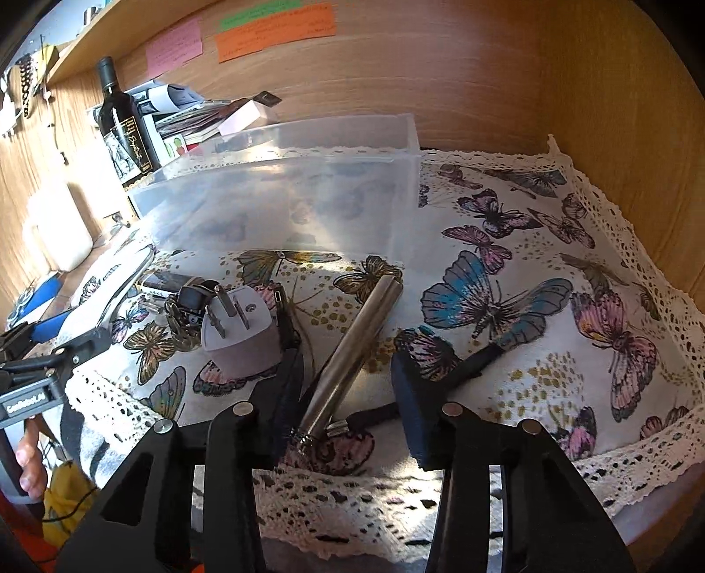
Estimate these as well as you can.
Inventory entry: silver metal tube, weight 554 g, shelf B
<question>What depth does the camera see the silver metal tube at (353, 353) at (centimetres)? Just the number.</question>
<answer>12.1</answer>
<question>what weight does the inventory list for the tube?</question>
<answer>554 g</answer>
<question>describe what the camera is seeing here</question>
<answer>A gripper is over a lace-edged butterfly cloth holding a clear plastic bin, a white plug adapter, a silver tube and a dark-handled brush, with a bottle and papers behind.</answer>
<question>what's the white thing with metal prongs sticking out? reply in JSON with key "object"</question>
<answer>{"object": "plug adapter"}</answer>
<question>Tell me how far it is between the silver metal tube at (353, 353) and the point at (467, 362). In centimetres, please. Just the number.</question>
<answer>5.4</answer>
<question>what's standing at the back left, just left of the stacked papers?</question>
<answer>It's a dark bottle with a label, like a wine bottle.</answer>
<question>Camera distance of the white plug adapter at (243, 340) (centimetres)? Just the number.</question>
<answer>11.2</answer>
